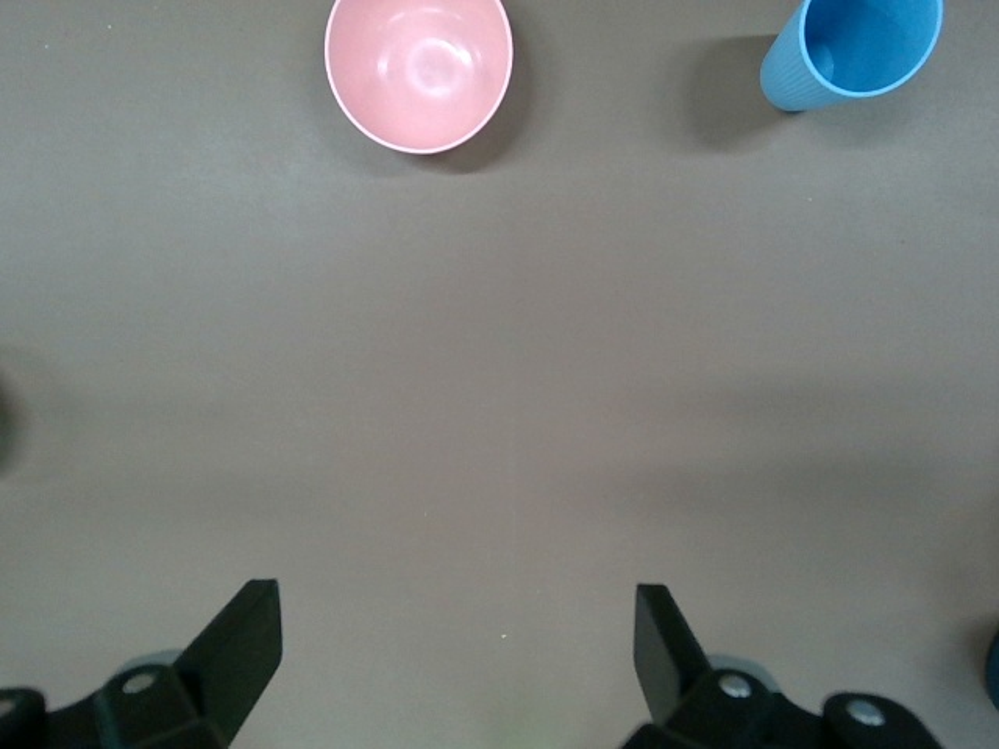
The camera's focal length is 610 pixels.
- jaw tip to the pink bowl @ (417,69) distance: 43.2 centimetres
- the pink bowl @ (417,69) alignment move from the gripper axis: left: 5.3 centimetres; up: 26.3 centimetres
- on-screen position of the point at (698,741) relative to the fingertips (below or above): below
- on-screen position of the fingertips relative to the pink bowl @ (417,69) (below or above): below
